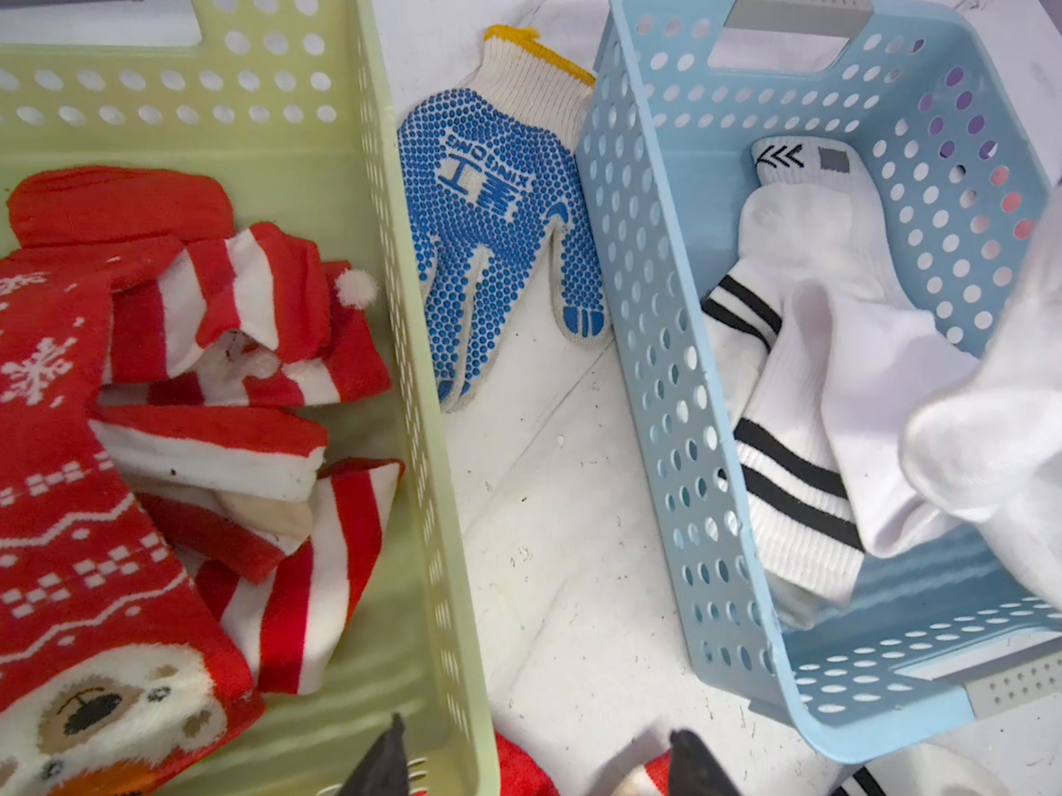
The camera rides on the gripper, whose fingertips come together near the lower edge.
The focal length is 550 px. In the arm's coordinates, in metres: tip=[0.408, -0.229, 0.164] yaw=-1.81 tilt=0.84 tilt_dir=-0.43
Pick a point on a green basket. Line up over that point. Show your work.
Green basket: pixel (420, 395)
Going straight down, the gripper lands at: (502, 726)
Offset right in the image ≈ -0.028 m
Offset up in the image ≈ 0.089 m
Image right, in the arm's axes = (cos(yaw), sin(yaw)) = (cos(-1.81), sin(-1.81)) = (-0.237, -0.972)
Image up, in the arm's axes = (-sin(yaw), cos(yaw)) = (0.972, -0.237)
Move = offset right · image right + offset up · image up = -0.028 · (-0.237, -0.972) + 0.089 · (0.972, -0.237) = (0.093, 0.006) m
Target = tip + move = (0.408, -0.229) + (0.093, 0.006) = (0.501, -0.223) m
Length of the move = √(0.093² + 0.006²) = 0.093 m
Lined up already (within 0.02 m)? 0.093 ≥ 0.02, so no
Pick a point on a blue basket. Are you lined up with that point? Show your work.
Blue basket: pixel (656, 395)
Going straight down, the gripper lands at: (502, 726)
Offset right in the image ≈ 0.071 m
Offset up in the image ≈ 0.119 m
Image right, in the arm's axes = (cos(yaw), sin(yaw)) = (cos(-1.81), sin(-1.81)) = (-0.237, -0.972)
Image up, in the arm's axes = (-sin(yaw), cos(yaw)) = (0.972, -0.237)
Move = offset right · image right + offset up · image up = 0.071 · (-0.237, -0.972) + 0.119 · (0.972, -0.237) = (0.099, -0.097) m
Target = tip + move = (0.408, -0.229) + (0.099, -0.097) = (0.507, -0.326) m
Length of the move = √(0.099² + (-0.097)²) = 0.139 m
Lined up (within 0.02 m)? 0.139 ≥ 0.02, so no
